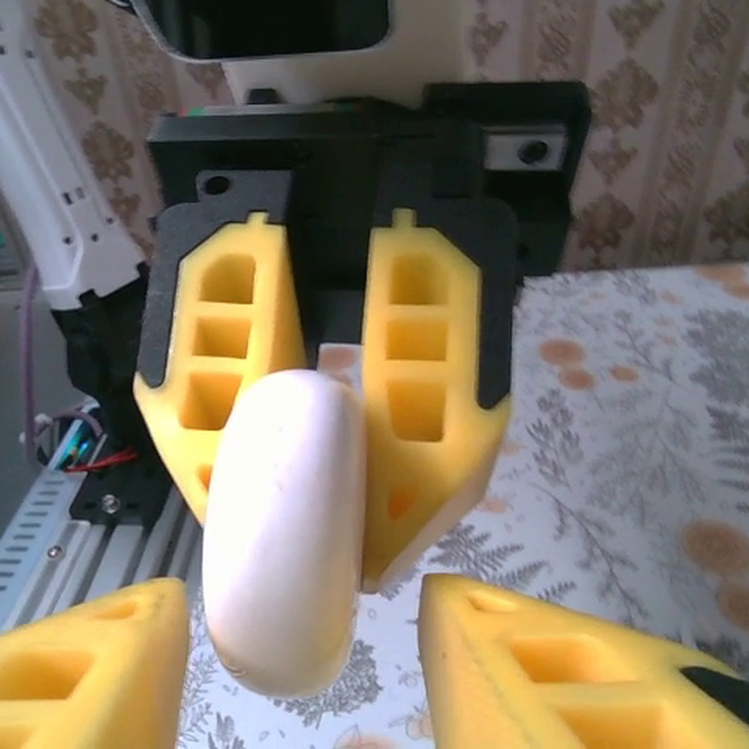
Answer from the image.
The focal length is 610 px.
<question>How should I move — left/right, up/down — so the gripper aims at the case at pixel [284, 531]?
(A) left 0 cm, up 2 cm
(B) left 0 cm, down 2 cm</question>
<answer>A</answer>
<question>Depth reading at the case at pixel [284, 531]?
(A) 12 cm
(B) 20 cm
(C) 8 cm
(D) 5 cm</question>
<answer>C</answer>
